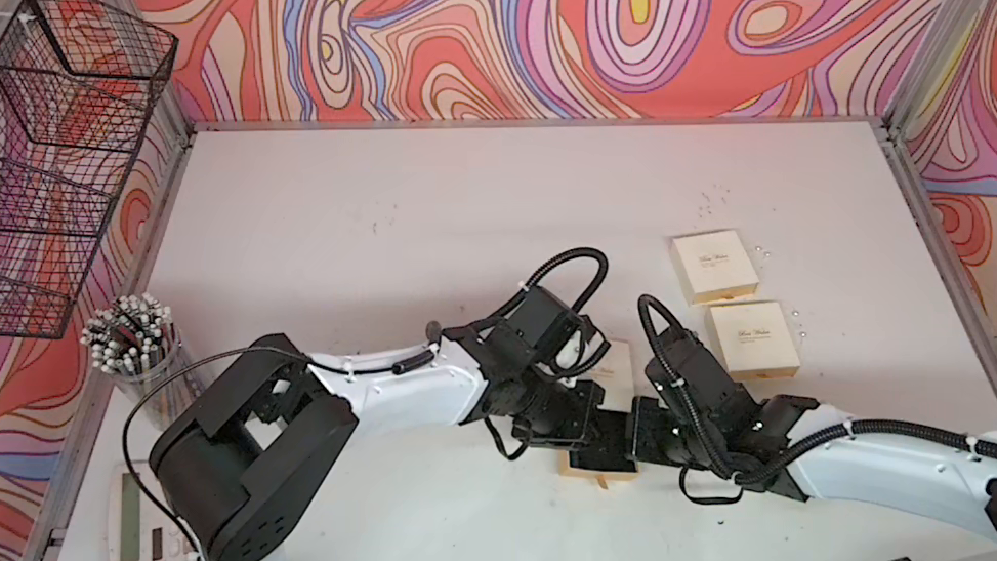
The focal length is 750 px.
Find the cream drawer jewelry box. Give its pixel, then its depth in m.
(715, 265), 1.016 m
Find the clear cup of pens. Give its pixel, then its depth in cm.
(137, 341), 77.5 cm
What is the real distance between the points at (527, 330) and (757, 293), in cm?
43.0
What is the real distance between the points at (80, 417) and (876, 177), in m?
1.188
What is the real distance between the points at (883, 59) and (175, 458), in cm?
113.1
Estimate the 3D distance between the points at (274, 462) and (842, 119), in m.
1.108
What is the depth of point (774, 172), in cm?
117.2
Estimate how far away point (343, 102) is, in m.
1.223
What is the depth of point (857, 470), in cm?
56.4
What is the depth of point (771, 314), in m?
0.971
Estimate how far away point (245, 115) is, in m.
1.242
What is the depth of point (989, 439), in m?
0.492
